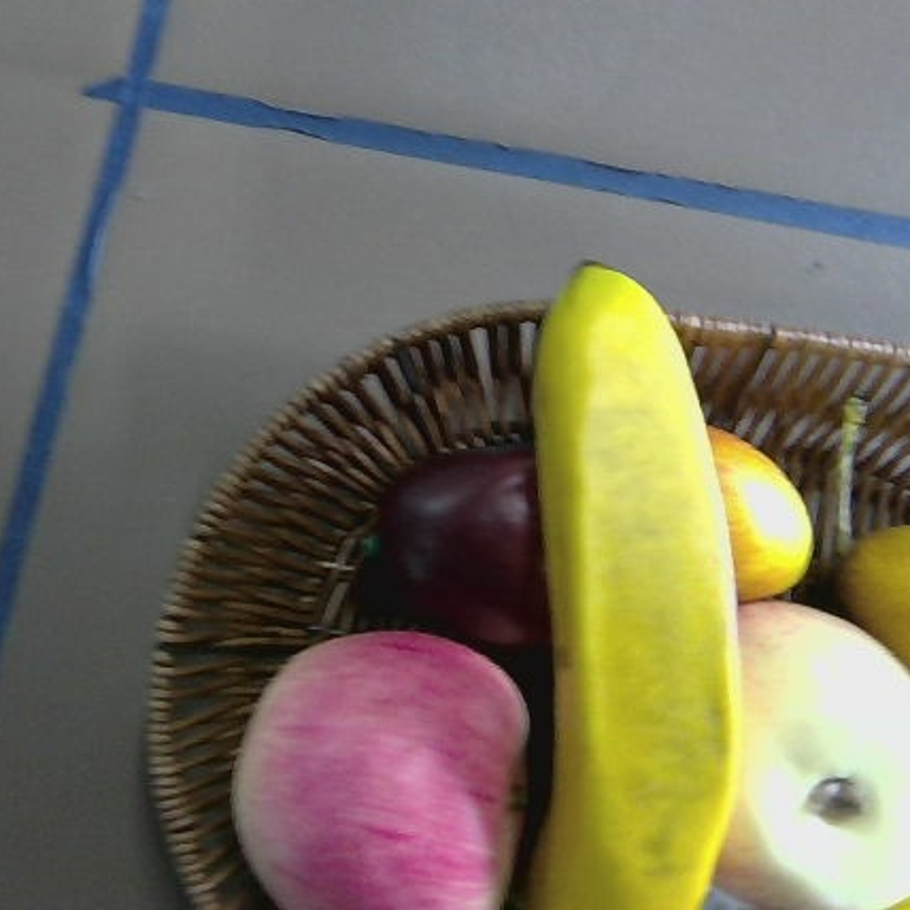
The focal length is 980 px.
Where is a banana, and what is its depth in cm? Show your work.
Location: (630, 496)
Opposite edges: (549, 586), (732, 590)
Apparent size = sqrt((732 - 549)^2 + (590 - 586)^2) = 183 px
True size: about 4.2 cm
Depth = focal length * true size / apparent size = 980 * 4.2 / 183 = 22.5 cm
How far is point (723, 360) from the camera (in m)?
0.290
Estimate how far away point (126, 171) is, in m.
0.348
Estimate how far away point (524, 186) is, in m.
0.339
